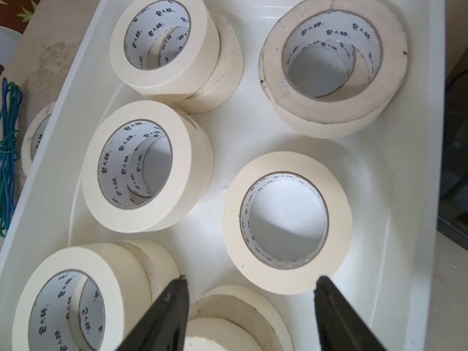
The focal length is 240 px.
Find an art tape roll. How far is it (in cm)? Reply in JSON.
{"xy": [332, 57], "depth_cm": 27.6}
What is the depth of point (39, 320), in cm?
21.7
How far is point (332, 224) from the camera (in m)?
0.203
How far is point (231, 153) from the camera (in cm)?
28.0
